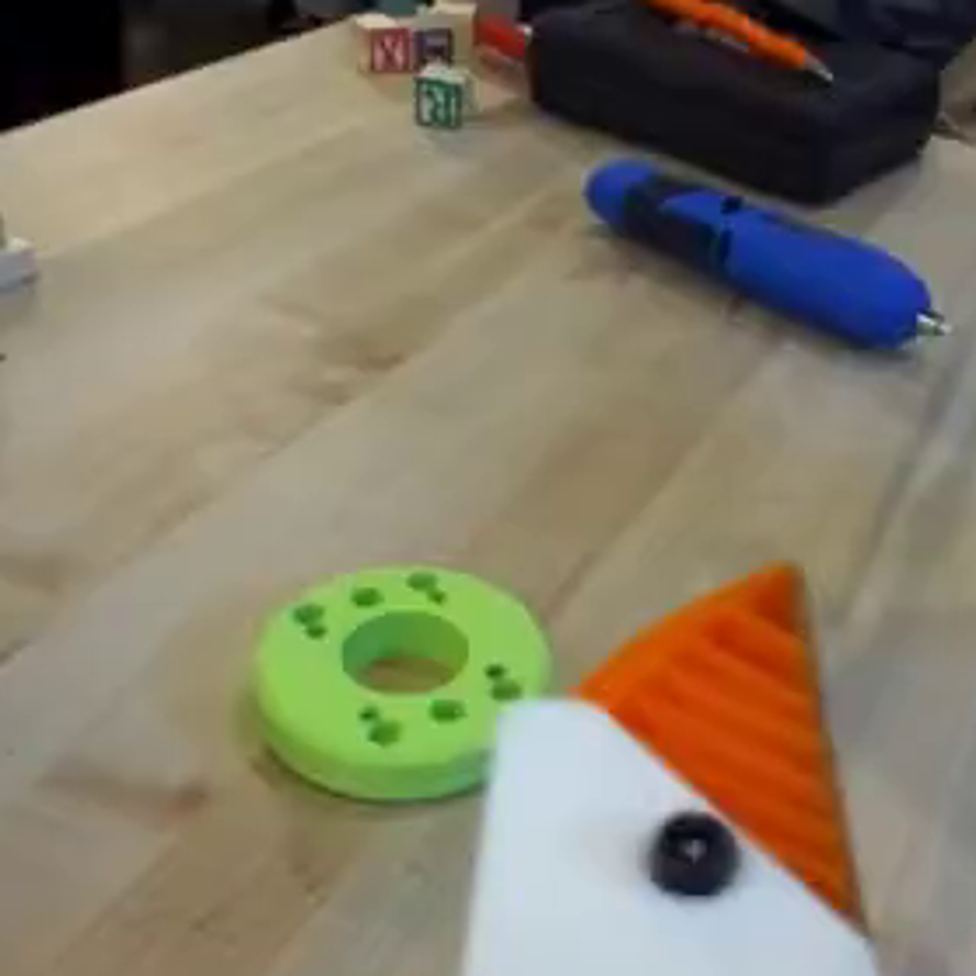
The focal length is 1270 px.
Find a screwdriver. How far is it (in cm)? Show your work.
Position in the image: (757, 246)
Edges: (747, 298), (782, 211)
Apparent size = √((782 − 747)² + (298 − 211)²) = 94 px
Physical size ≈ 4.7 cm
Distance = focal length × physical size / apparent size = 1270 × 4.7 / 94 = 63.5 cm
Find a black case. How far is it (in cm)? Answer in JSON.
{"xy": [746, 85], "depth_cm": 77.0}
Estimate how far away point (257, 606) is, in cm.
42.4
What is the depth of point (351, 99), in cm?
83.2
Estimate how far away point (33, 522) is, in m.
0.444
